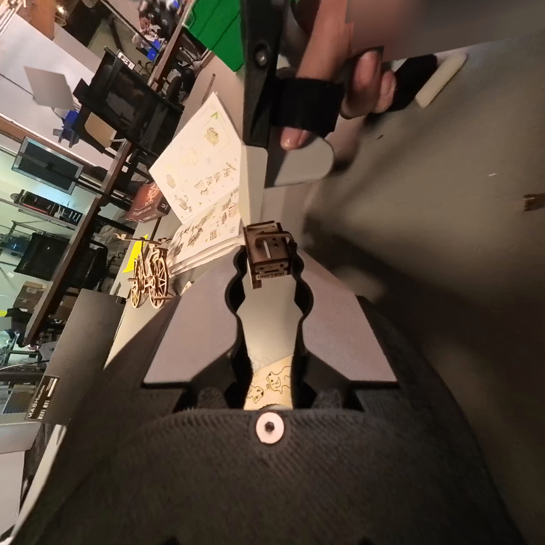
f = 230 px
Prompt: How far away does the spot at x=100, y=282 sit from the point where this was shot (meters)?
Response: I'd estimate 2.596 m.

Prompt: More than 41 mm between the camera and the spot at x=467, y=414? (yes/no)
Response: yes

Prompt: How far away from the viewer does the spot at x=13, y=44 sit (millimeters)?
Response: Estimated at 4532 mm.

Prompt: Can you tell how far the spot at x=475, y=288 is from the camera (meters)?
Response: Close to 0.097 m.

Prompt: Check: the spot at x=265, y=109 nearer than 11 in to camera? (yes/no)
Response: yes

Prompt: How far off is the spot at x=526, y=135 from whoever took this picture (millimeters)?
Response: The camera is 102 mm from the spot at x=526, y=135.

